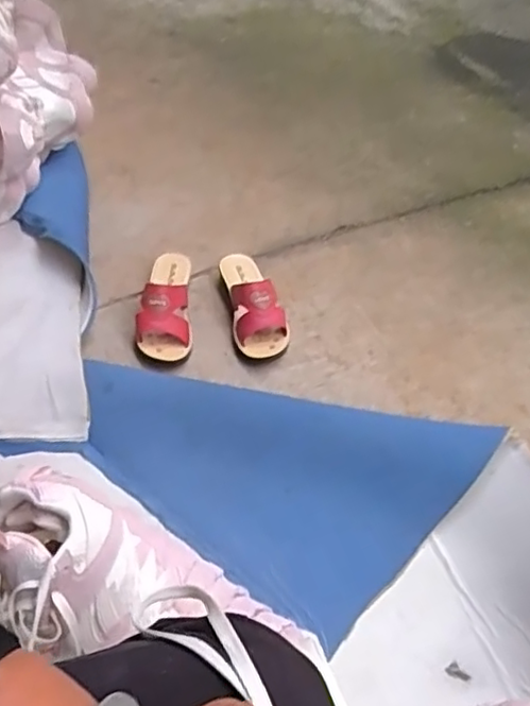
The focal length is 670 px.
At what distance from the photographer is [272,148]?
1375 millimetres

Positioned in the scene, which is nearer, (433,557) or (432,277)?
(433,557)

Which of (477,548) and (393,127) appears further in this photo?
(393,127)

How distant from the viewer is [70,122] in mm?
1159

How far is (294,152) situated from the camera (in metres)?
1.373

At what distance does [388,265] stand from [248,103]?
0.533 meters

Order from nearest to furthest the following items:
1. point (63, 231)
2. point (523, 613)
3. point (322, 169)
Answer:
point (523, 613)
point (63, 231)
point (322, 169)

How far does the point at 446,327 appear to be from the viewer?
113.1 centimetres

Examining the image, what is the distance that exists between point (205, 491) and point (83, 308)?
1.189 feet

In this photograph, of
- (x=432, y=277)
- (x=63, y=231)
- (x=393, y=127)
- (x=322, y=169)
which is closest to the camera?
(x=63, y=231)

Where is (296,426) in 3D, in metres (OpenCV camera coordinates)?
(0.041, 0.095, 0.872)

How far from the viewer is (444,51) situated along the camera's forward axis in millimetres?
1798

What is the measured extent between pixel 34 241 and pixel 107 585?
2.364 feet

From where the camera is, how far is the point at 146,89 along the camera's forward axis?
1456mm

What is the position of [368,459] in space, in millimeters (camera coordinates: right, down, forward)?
(130, 135, 855)

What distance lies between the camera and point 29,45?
45.51 inches

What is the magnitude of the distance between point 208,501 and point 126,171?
0.742 meters

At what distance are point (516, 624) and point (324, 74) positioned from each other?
1375 millimetres

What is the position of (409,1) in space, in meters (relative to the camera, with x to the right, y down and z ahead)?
(0.420, -1.025, 1.992)

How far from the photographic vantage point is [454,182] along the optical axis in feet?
4.591

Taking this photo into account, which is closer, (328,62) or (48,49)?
(48,49)

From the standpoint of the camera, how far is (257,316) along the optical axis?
3.362ft

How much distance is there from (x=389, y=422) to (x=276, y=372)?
0.207 meters
